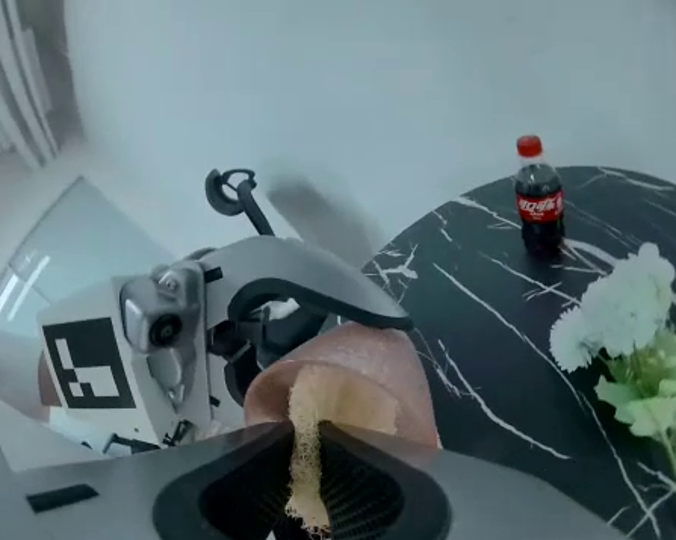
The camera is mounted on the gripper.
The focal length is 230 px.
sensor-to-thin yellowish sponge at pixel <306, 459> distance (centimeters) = 8.2
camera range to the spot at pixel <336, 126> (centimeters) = 73.6
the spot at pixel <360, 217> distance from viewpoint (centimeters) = 100.1
